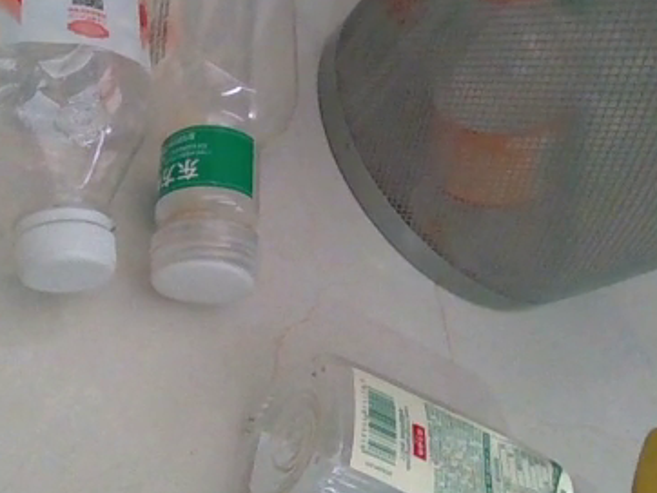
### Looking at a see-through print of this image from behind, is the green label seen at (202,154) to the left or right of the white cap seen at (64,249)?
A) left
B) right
A

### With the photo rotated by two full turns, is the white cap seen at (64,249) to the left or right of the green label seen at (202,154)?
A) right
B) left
B

